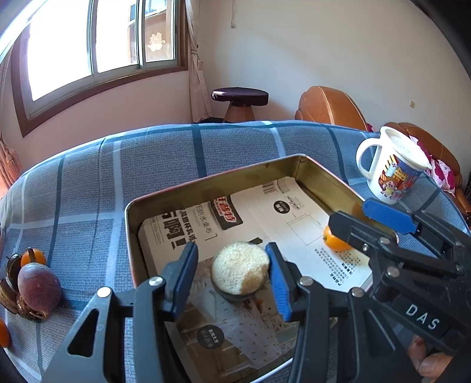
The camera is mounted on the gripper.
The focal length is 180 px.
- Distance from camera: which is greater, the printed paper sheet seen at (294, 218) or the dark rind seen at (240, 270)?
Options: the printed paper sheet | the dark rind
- the printed paper sheet
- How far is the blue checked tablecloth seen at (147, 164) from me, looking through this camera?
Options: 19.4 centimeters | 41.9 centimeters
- 19.4 centimeters
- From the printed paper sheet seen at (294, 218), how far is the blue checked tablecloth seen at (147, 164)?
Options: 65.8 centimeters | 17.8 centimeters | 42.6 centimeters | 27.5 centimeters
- 17.8 centimeters
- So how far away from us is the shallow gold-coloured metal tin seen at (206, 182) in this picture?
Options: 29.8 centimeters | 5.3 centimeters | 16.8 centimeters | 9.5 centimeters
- 16.8 centimeters
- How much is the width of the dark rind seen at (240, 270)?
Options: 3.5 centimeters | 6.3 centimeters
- 3.5 centimeters
